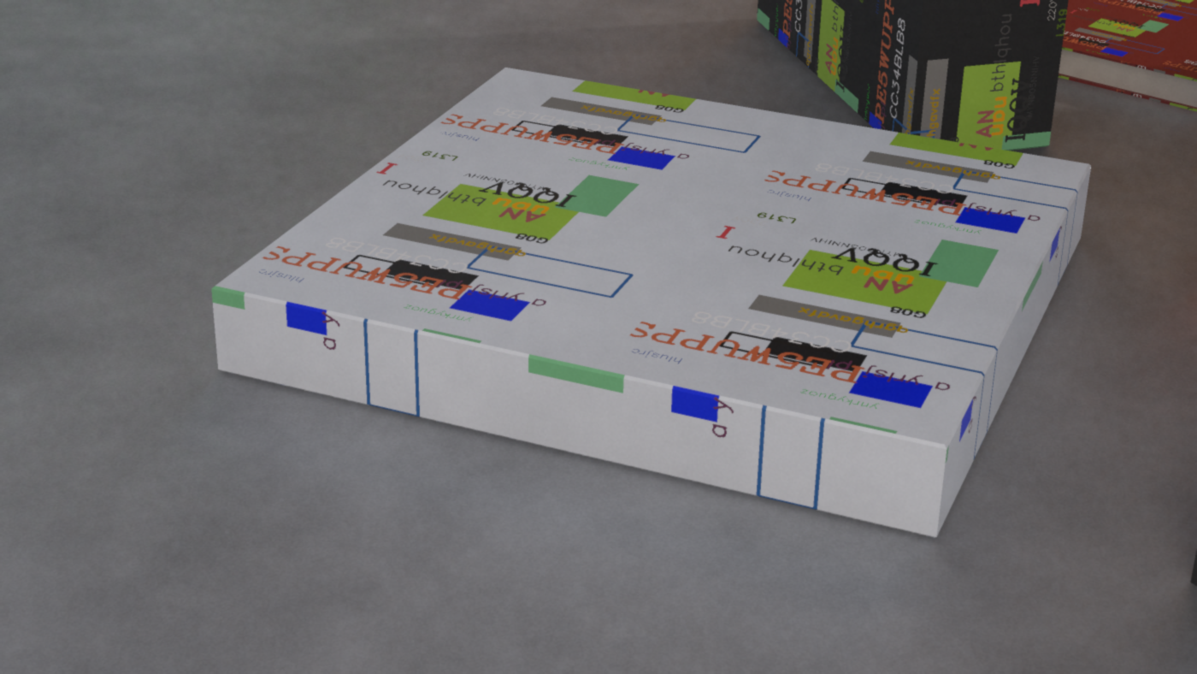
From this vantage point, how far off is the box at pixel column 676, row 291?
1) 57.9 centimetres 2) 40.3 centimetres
1
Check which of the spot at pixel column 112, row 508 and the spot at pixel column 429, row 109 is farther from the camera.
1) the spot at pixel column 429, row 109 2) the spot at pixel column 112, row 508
1
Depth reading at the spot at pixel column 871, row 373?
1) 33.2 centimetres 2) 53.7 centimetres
2
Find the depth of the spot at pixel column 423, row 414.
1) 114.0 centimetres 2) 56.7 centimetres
2
